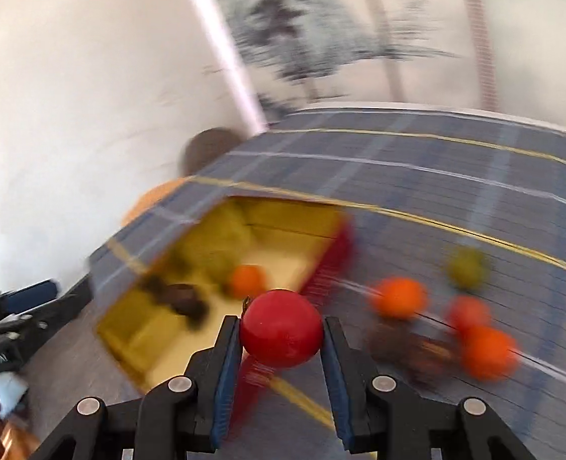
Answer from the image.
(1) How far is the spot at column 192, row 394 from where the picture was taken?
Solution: 6.8 cm
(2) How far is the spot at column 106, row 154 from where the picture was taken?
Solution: 145.6 cm
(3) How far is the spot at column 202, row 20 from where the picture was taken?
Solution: 154.1 cm
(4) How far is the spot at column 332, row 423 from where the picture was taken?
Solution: 18.0 cm
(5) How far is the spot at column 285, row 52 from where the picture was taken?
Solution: 140.6 cm
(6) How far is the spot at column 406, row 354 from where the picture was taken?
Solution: 18.3 cm
